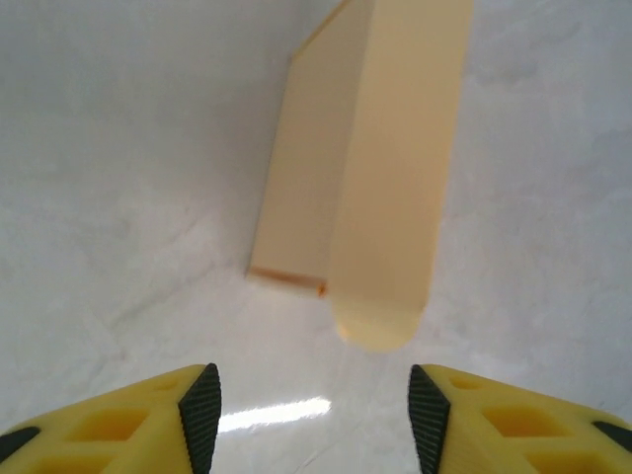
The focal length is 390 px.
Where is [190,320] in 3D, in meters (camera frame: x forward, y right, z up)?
(0.229, -0.071, -0.049)

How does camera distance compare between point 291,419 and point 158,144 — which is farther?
point 291,419

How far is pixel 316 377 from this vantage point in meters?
0.266

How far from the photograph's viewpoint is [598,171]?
430 millimetres

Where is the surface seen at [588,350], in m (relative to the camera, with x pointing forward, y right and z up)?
(0.418, 0.302, -0.122)

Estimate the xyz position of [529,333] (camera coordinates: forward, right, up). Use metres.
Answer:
(0.371, 0.212, -0.092)

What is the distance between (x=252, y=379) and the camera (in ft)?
0.805

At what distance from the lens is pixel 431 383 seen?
0.077m

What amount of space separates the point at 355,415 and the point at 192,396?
23.5cm

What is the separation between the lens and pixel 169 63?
0.224 meters

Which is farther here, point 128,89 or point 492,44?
point 492,44

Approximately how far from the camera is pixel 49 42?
0.650ft

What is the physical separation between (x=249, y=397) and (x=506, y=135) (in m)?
0.316

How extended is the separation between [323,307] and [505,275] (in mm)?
192

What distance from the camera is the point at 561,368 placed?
0.395m

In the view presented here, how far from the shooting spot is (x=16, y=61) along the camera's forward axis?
7.54 inches

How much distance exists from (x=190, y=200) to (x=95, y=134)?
60mm

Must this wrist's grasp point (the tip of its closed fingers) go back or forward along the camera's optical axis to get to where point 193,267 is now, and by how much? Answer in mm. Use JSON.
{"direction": "forward", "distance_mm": 137}

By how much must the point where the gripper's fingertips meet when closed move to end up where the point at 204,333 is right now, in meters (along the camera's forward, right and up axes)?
(0.140, -0.064, -0.022)

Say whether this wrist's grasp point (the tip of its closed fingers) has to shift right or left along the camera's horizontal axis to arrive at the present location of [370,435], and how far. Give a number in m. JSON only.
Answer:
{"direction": "right", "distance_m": 0.044}

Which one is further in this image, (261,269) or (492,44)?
(492,44)

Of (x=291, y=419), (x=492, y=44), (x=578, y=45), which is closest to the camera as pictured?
(x=291, y=419)

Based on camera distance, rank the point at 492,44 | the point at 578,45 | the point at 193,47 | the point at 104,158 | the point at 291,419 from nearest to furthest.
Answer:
the point at 104,158
the point at 193,47
the point at 291,419
the point at 492,44
the point at 578,45

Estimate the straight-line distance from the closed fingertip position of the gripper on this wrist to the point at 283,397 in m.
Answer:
0.178

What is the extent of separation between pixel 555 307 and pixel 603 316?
0.303 feet

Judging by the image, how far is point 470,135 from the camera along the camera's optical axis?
337mm

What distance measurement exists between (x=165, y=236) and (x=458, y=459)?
0.196m
